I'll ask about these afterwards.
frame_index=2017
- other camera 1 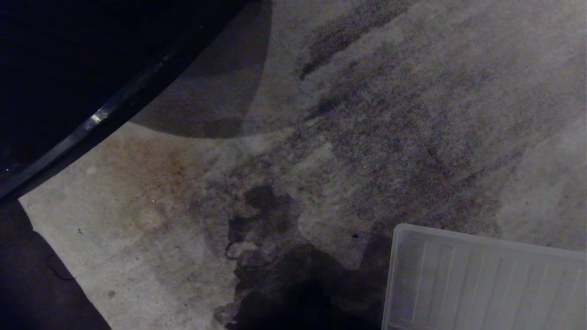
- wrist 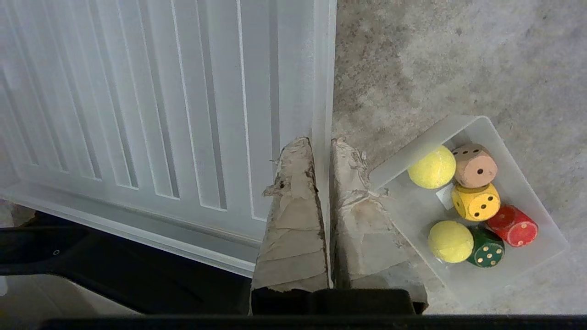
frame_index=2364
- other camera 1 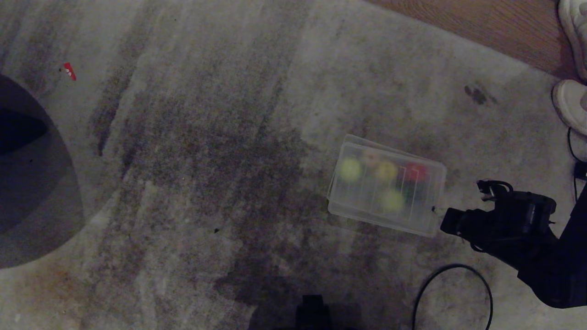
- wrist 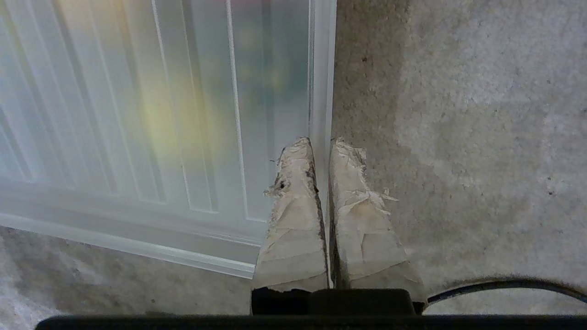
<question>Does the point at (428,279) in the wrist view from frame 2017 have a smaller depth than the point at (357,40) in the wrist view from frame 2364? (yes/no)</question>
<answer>No</answer>
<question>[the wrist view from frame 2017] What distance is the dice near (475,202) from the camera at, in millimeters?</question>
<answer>413 millimeters</answer>
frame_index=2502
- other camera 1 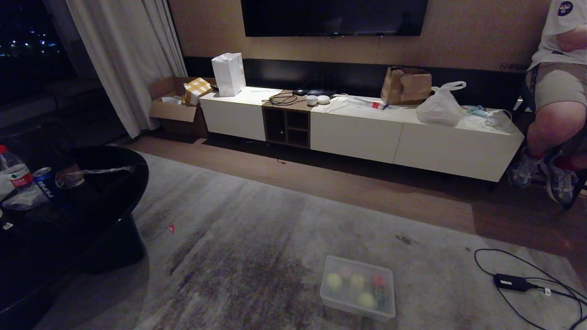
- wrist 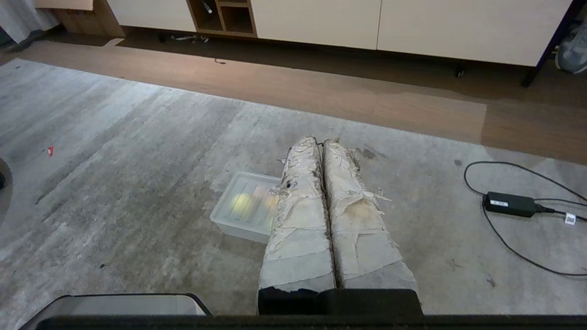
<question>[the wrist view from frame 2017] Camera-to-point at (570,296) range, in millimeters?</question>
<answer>516 millimeters</answer>
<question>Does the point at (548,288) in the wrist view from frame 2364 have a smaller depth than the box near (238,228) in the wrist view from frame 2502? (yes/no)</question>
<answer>Yes</answer>
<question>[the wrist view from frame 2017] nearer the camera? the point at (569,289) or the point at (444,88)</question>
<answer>The point at (444,88)</answer>
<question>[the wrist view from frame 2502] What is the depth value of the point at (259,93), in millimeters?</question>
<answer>1298 millimeters</answer>
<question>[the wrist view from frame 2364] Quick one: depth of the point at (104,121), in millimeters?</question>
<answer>243 millimeters</answer>
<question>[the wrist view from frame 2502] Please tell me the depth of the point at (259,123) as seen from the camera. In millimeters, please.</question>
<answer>1144 millimeters</answer>
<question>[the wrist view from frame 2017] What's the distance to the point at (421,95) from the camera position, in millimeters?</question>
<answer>423 millimeters</answer>
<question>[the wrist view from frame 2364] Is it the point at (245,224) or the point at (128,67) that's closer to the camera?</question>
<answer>The point at (128,67)</answer>
